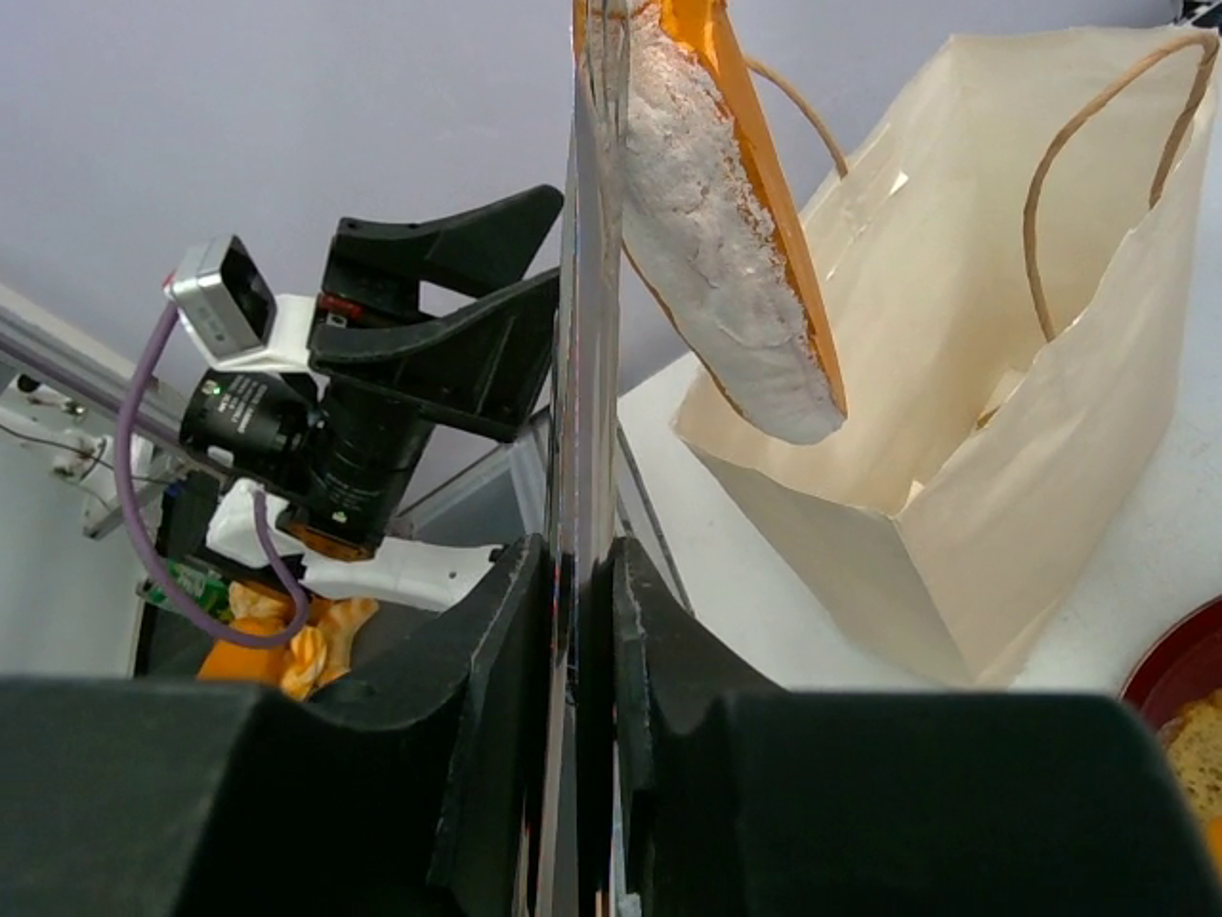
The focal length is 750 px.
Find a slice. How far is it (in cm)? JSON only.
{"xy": [715, 243], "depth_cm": 14.7}
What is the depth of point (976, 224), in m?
0.47
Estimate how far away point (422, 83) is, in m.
0.61
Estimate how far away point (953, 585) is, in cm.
34.7
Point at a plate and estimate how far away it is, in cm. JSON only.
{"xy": [1177, 673], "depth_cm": 45.1}
